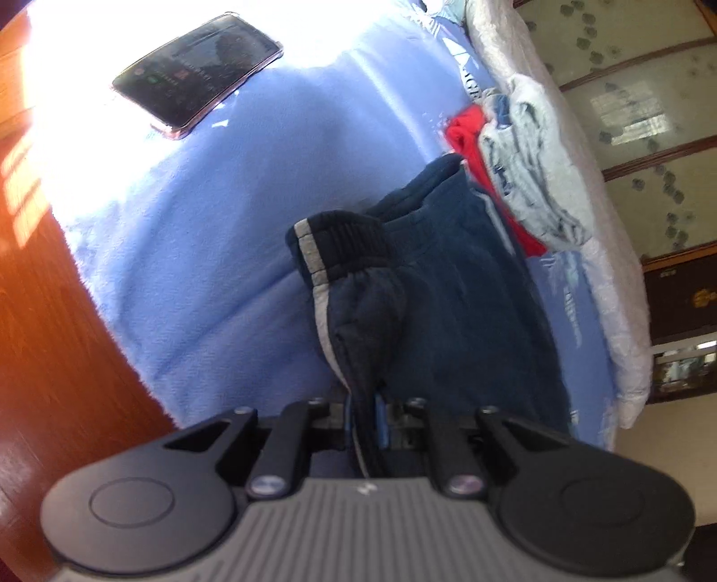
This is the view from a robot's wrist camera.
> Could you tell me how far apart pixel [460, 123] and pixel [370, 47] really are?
16.1 centimetres
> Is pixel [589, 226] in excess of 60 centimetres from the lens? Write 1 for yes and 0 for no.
0
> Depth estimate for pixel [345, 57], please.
29.5 centimetres
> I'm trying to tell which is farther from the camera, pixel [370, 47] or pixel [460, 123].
pixel [460, 123]
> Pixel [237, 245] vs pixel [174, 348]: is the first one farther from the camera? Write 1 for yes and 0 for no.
1
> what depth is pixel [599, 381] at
79.7 centimetres
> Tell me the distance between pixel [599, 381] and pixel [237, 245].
100.0 centimetres
